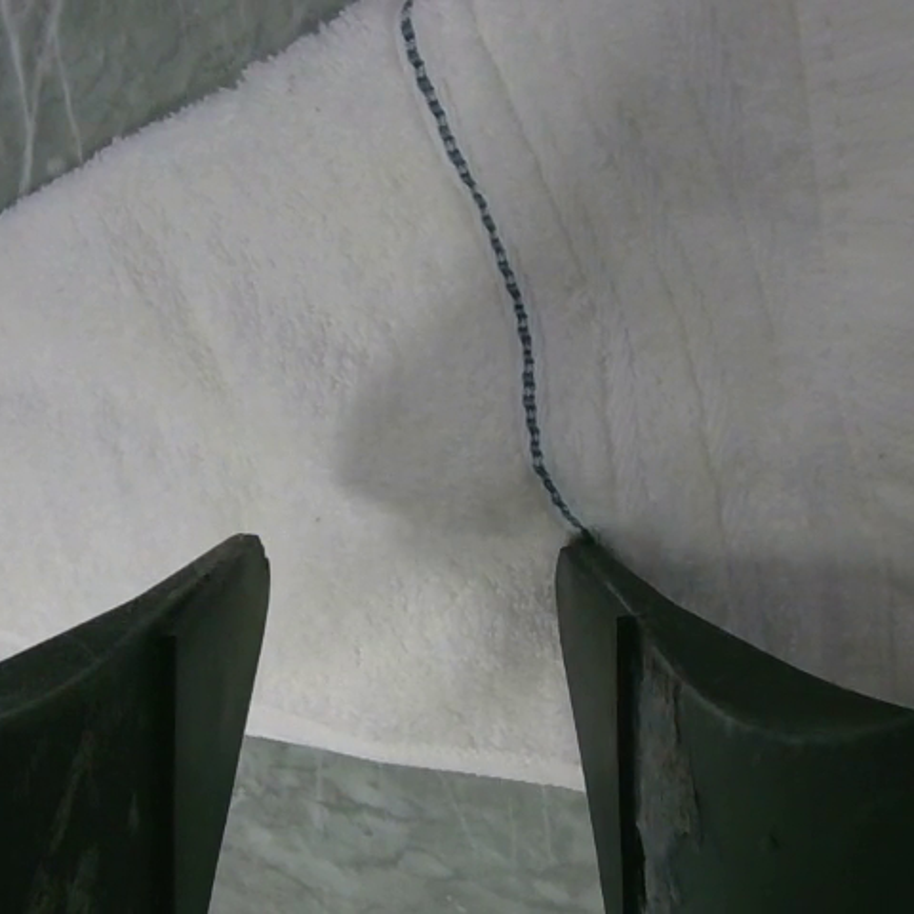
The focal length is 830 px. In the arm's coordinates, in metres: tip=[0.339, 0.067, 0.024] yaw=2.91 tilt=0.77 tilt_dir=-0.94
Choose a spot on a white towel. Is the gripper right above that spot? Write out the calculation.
White towel: at (197, 360)
Spot straight below the gripper: (466, 522)
Gap right in the image ≈ -0.075 m
Gap up in the image ≈ 0.020 m
Image right, in the arm's axes = (cos(yaw), sin(yaw)) = (cos(2.91), sin(2.91)) = (-0.973, 0.230)
Image up, in the arm's axes = (-sin(yaw), cos(yaw)) = (-0.230, -0.973)
Move = gap right × image right + gap up × image up = -0.075 × (-0.973, 0.230) + 0.020 × (-0.230, -0.973) = (0.068, -0.037) m
Target = tip + move = (0.339, 0.067) + (0.068, -0.037) = (0.407, 0.030) m
Length of the move = √(0.068² + (-0.037)²) = 0.077 m
Lined up (within 0.02 m)? 0.077 ≥ 0.02, so no
